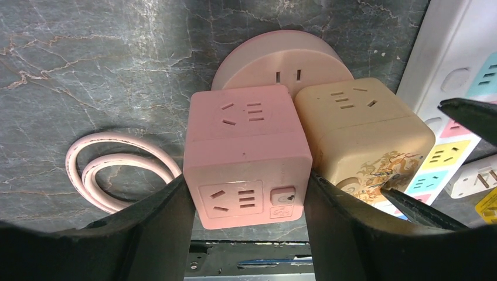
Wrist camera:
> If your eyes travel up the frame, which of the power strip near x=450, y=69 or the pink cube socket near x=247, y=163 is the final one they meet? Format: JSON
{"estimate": "the power strip"}
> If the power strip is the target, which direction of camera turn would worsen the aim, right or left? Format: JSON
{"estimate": "left"}
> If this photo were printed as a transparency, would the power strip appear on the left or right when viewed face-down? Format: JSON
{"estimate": "left"}
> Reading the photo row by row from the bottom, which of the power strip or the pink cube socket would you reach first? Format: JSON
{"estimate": "the pink cube socket"}
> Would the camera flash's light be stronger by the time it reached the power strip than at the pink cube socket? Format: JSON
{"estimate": "no"}
